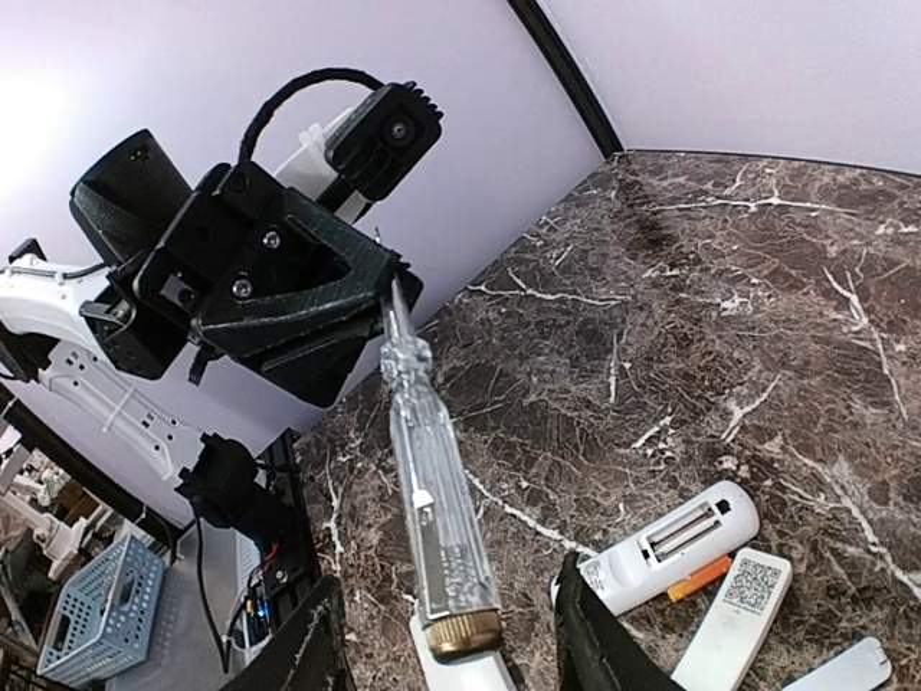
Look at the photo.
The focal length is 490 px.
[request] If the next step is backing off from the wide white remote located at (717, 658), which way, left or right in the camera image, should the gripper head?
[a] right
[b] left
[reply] [b] left
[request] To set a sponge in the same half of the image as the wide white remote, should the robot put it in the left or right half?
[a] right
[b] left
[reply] [a] right
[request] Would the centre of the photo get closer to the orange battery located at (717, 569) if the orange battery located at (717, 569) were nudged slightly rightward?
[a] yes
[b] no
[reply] [b] no
